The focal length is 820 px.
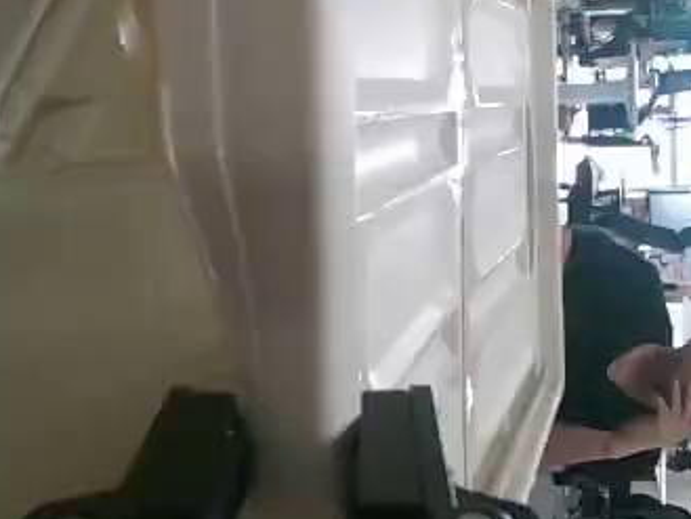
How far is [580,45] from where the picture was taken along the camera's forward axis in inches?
233.57

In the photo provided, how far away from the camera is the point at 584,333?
4.817 feet

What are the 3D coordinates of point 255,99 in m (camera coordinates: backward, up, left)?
(-0.117, 0.023, 0.013)

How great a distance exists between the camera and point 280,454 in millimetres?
135

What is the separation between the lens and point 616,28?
5789 mm

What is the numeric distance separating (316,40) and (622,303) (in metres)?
1.452

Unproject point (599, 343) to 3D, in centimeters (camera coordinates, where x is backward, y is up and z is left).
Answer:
(-145.9, -14.6, -45.1)

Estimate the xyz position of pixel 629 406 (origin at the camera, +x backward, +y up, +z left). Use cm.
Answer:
(-141.6, -24.9, -48.5)

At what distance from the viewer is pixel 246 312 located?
0.129 meters

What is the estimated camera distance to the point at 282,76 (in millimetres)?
114

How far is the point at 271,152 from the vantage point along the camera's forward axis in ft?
0.389

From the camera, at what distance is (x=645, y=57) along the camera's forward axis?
582.5cm

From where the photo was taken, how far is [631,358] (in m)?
1.429
